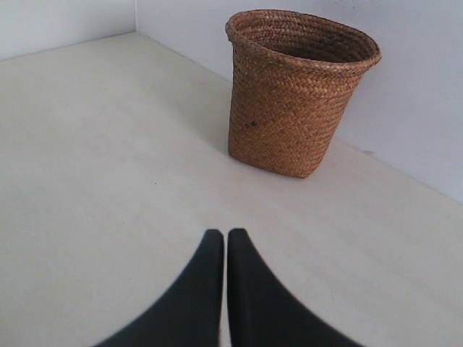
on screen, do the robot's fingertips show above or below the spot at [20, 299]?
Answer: above
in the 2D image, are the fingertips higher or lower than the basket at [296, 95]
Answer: lower
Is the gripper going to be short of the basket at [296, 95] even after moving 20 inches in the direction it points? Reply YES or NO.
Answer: NO
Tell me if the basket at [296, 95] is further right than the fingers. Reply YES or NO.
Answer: YES
